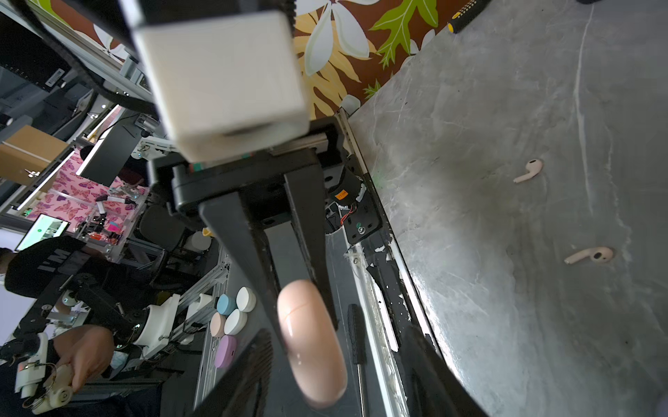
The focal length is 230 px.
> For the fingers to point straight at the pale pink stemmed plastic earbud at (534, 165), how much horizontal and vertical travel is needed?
right by 9.5 inches, up by 0.2 inches
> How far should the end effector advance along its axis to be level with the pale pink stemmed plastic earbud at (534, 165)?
8.4 inches
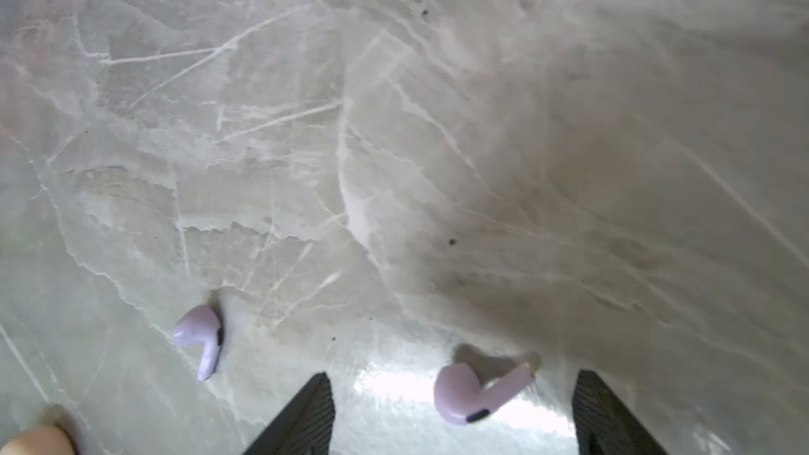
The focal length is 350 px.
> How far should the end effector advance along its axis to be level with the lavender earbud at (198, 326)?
1.9 inches
